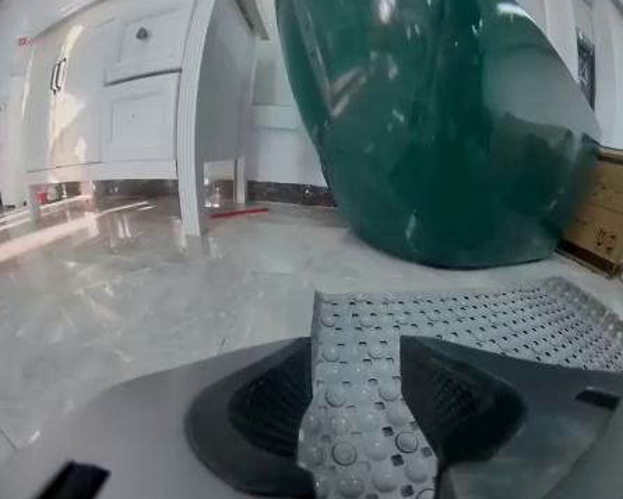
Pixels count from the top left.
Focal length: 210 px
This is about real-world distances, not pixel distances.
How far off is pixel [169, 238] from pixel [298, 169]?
58.6 cm
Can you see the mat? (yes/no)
Yes
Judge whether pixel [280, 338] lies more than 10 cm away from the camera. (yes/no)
Yes
